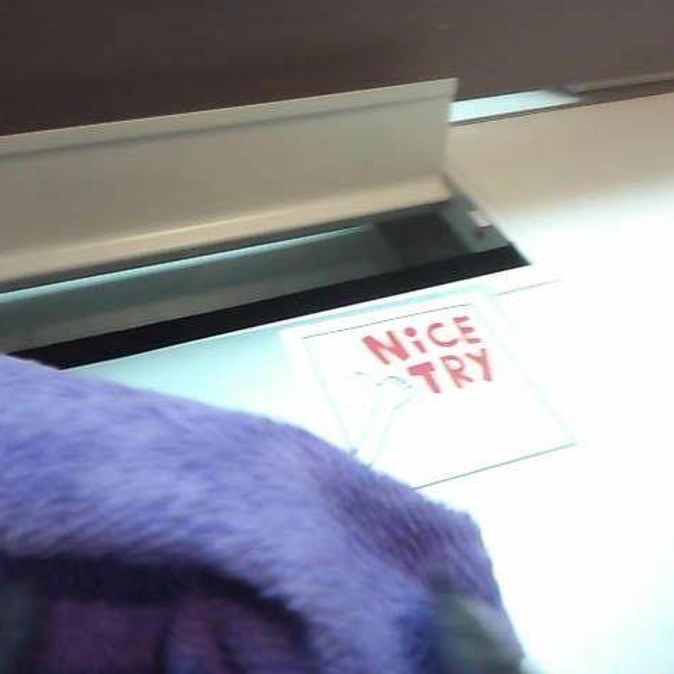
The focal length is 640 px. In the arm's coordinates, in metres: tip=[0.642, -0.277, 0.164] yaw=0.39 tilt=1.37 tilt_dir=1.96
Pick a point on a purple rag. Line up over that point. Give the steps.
Purple rag: pixel (194, 537)
Spot straight below the gripper: (234, 606)
Offset right in the image ≈ -0.006 m
Offset up in the image ≈ 0.008 m
Image right, in the arm's axes = (cos(yaw), sin(yaw)) = (cos(0.39), sin(0.39)) = (0.925, 0.380)
Image up, in the arm's axes = (-sin(yaw), cos(yaw)) = (-0.380, 0.925)
Move = offset right × image right + offset up × image up = -0.006 × (0.925, 0.380) + 0.008 × (-0.380, 0.925) = (-0.009, 0.005) m
Goal = tip + move = (0.642, -0.277) + (-0.009, 0.005) = (0.633, -0.272) m
Distance to move = √((-0.009)² + 0.005²) = 0.010 m
Lined up already (within 0.02 m)? 0.010 < 0.02, so yes
